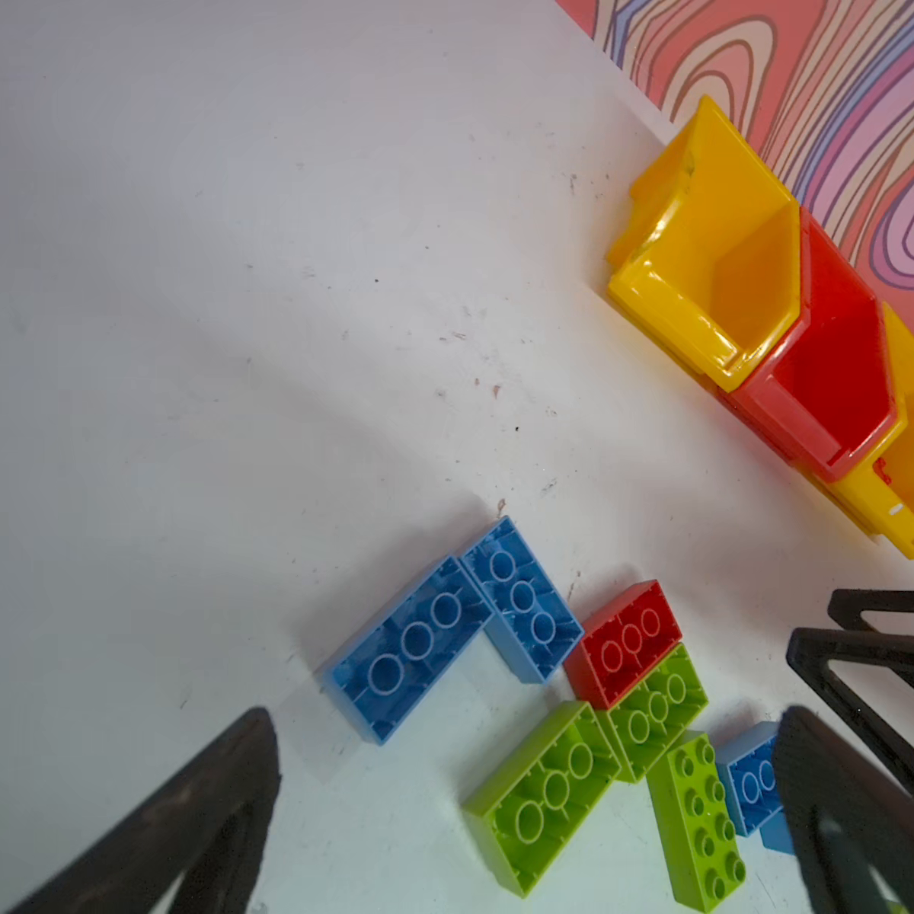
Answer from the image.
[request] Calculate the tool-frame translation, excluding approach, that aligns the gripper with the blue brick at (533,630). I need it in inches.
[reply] Move the gripper 0.2 in right and 3.2 in down.
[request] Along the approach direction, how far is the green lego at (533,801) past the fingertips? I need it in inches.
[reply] Close to 2.4 in.
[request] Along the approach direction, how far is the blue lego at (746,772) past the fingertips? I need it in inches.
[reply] Close to 4.3 in.
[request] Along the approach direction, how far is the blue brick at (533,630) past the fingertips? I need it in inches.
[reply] Close to 4.3 in.
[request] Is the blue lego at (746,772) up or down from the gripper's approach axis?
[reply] In the tool frame, pointing straight at the blue lego at (746,772) requires the gripper to move down.
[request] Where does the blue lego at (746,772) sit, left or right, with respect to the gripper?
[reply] For the blue lego at (746,772), it's right.
